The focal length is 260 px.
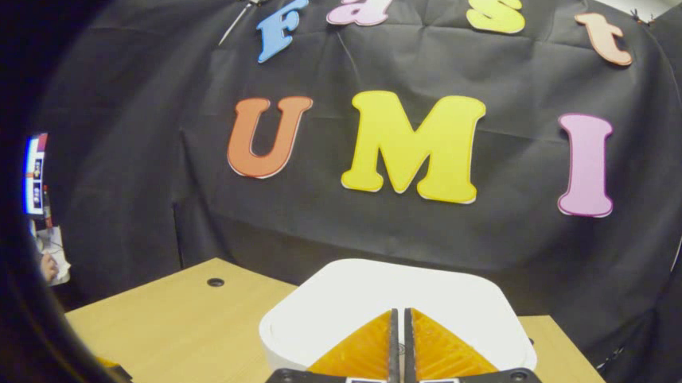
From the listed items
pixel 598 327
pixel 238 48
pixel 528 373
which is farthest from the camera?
pixel 238 48

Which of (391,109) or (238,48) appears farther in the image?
(238,48)

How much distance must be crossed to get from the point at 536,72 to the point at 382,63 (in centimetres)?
43.6

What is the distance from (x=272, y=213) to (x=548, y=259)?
776 mm

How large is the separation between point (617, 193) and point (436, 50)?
2.203 feet

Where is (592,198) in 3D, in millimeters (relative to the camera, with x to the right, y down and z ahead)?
(571, 10, 371)

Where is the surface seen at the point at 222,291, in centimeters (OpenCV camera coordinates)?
(-37.3, 31.8, 64.4)

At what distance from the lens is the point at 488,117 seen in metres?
0.516

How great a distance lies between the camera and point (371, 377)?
0.241 feet

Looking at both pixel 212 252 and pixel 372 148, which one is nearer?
pixel 372 148

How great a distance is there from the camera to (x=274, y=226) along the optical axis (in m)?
0.748

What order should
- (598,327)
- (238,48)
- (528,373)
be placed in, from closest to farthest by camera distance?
(528,373), (598,327), (238,48)

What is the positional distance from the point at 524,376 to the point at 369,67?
77.7cm

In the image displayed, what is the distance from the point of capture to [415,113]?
23.46 inches

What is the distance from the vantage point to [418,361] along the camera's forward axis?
8.2cm

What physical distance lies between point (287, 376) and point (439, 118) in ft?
2.062

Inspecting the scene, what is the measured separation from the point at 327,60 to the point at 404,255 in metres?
0.695

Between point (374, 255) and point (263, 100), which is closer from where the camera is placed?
point (374, 255)

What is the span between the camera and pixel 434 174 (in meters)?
0.575

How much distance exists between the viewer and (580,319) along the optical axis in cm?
38.4

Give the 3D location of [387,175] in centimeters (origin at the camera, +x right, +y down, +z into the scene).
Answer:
(11.5, -4.7, 63.0)

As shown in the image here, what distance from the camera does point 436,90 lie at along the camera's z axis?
57.4cm

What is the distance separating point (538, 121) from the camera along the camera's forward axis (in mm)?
458
